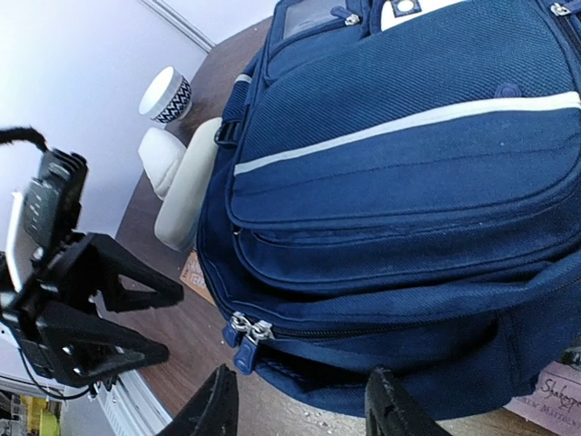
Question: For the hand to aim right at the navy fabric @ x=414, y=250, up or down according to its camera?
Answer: up

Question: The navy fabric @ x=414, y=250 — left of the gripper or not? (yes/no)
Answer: no

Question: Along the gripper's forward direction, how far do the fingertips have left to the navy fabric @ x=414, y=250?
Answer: 5.9 centimetres

